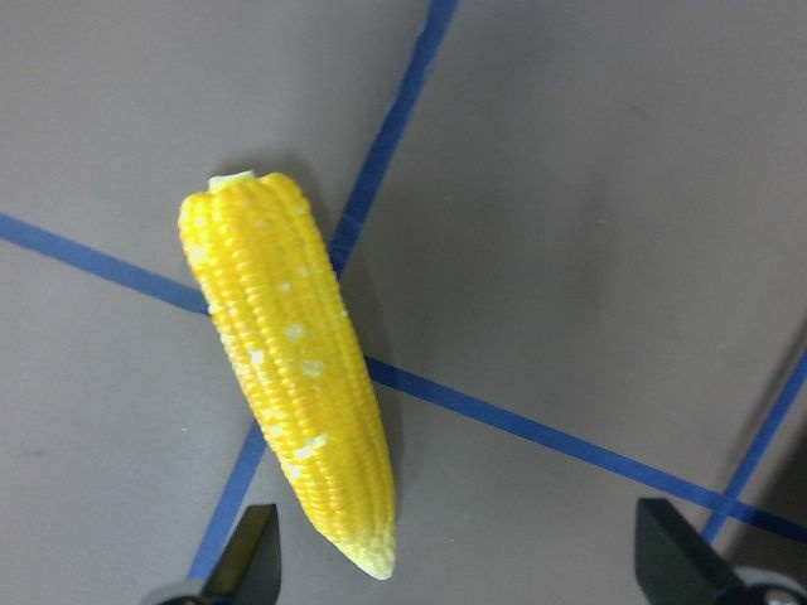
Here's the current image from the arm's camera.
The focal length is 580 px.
The corn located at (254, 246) closer than 26 centimetres to the fingertips? (yes/no)
Yes

